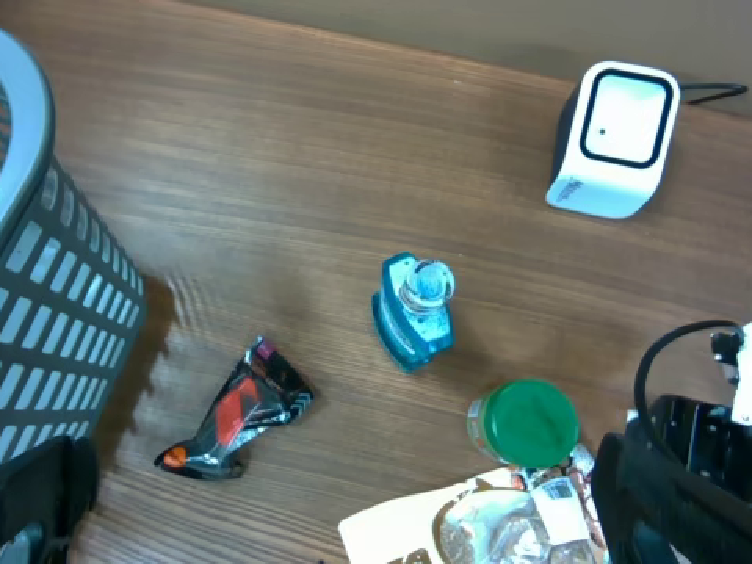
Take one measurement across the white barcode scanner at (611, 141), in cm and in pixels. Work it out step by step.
Actual size ≈ 13.9 cm
Opposite edges: (596, 214), (629, 64)
Size in the image = sqrt((629 - 596)^2 + (214 - 64)^2) = 154 px
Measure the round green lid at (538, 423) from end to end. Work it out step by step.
Actual size ≈ 7.1 cm
Opposite edges: (483, 423), (578, 423)
Size in the image = 578 - 483 = 95 px
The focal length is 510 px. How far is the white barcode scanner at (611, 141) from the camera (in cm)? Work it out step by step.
Distance = focal length * actual size / size in the image = 510 * 13.9 / 154 = 46.0 cm
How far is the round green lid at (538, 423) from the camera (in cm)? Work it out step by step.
Distance = focal length * actual size / size in the image = 510 * 7.1 / 95 = 38.1 cm
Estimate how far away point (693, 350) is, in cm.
48.0
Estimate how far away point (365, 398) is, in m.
0.469
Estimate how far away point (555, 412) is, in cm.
38.4
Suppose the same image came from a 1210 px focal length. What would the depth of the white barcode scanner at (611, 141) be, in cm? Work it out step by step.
Distance = focal length * actual size / size in the image = 1210 * 13.9 / 154 = 109.2 cm
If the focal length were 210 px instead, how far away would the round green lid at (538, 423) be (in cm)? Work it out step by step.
Distance = focal length * actual size / size in the image = 210 * 7.1 / 95 = 15.7 cm
